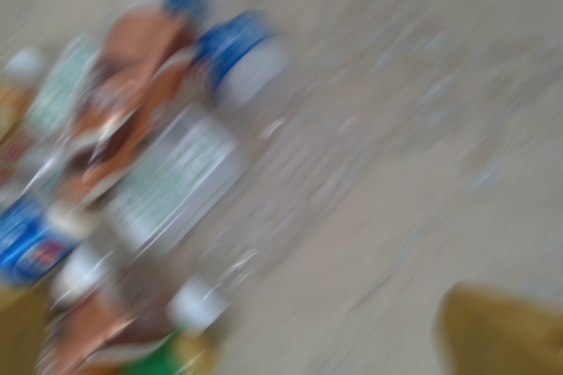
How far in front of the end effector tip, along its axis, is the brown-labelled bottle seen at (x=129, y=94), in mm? 171 millimeters.
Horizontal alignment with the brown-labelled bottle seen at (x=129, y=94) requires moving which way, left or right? Left.
